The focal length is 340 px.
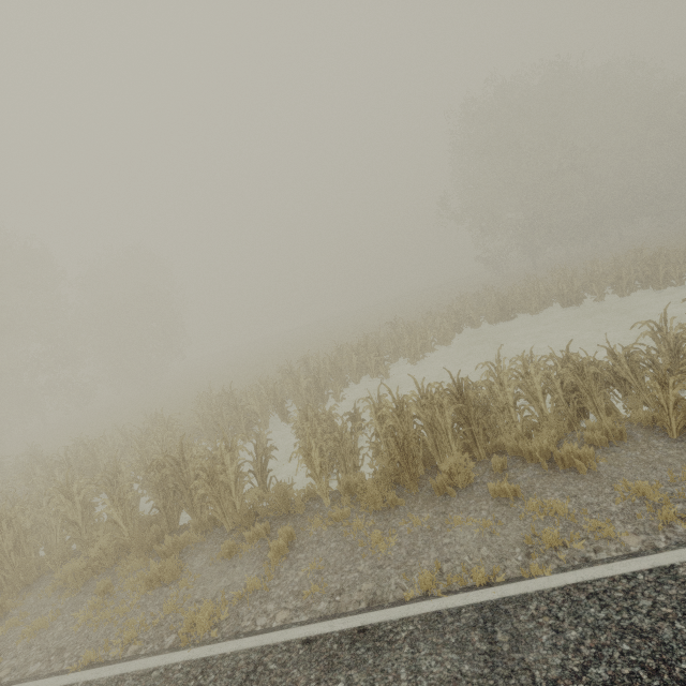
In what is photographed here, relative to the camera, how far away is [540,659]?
10.6ft

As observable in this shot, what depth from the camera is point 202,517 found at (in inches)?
301

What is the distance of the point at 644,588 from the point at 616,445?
3143mm

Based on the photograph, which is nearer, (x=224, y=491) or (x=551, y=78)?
(x=224, y=491)

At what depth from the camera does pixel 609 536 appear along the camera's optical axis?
14.5ft

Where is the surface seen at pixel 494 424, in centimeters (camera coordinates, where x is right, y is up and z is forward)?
(339, -183, 766)

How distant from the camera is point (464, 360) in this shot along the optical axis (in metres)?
16.3

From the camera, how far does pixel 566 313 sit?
1803 centimetres

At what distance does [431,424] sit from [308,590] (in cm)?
378

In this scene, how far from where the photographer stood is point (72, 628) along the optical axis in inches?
231

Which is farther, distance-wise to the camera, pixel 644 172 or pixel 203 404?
pixel 644 172

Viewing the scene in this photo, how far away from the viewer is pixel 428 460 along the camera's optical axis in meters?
7.61

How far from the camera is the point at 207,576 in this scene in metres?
6.11

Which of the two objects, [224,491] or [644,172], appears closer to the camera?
[224,491]

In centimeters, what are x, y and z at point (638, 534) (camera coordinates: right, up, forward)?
(374, -242, 434)

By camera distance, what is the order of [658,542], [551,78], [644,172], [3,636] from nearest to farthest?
1. [658,542]
2. [3,636]
3. [551,78]
4. [644,172]

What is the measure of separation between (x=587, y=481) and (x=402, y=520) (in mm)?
3030

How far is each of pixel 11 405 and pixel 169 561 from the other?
111 feet

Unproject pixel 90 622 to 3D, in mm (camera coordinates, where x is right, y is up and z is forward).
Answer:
(-4332, -4792, 5887)

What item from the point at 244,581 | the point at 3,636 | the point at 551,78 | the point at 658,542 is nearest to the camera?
the point at 658,542
